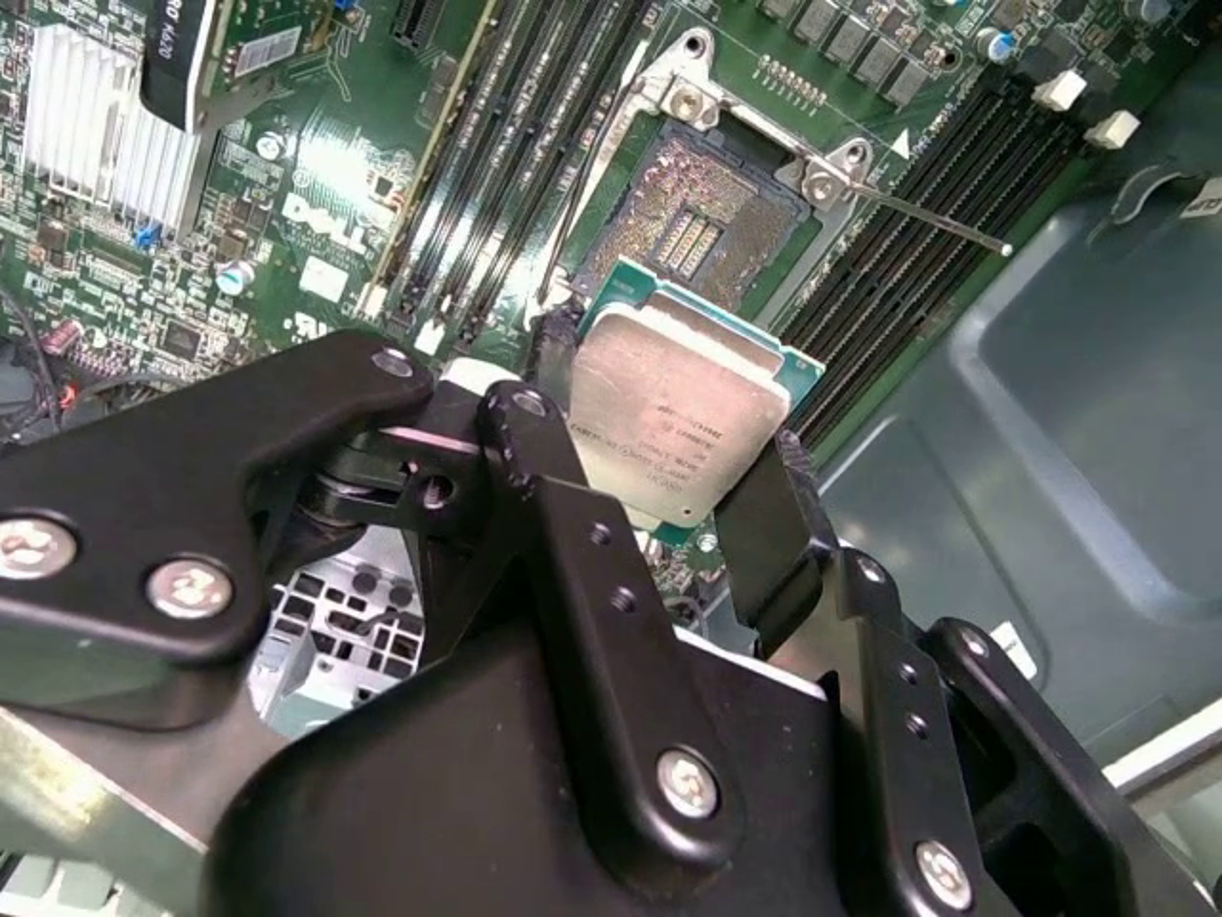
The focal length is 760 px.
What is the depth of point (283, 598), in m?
0.314
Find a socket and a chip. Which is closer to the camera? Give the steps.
Socket: at (695, 222), depth ≈ 22.8 cm
Chip: at (684, 413), depth ≈ 14.5 cm
Depths: 14.5 < 22.8
Closer to the camera: chip
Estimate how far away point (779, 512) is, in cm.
13.9
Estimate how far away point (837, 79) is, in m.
0.206
